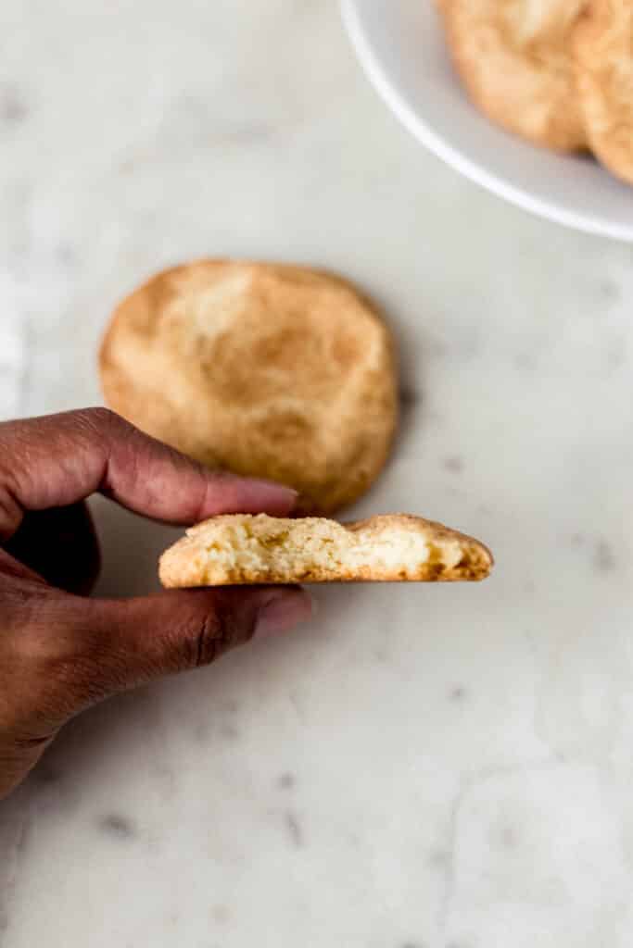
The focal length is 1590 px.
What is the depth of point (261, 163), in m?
0.473
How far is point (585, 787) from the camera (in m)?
0.414
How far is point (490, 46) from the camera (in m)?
0.423
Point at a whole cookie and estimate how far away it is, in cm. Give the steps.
Position in the image: (259, 373)
Edges: (114, 317), (393, 428)
Size in the image = √((393 - 114)² + (428 - 317)²) = 300 px
Actual size ≈ 8.1 cm
Depth = focal length · actual size / size in the image = 1590 · 8.1 / 300 = 42.9 cm
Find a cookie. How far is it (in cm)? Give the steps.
Position in the image: (321, 551)
Edges: (161, 556), (488, 551)
Size in the image = √((488 - 161)² + (556 - 551)²) = 327 px
Actual size ≈ 6.7 cm
Depth = focal length · actual size / size in the image = 1590 · 6.7 / 327 = 32.6 cm
